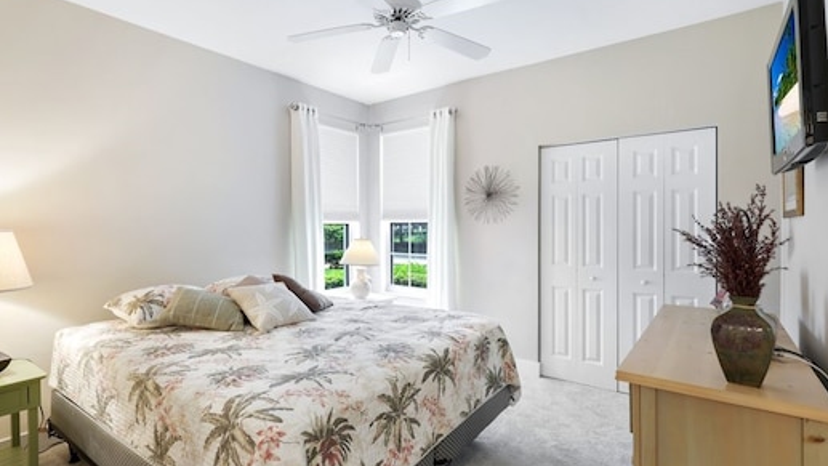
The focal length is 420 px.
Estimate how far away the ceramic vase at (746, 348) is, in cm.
131.3
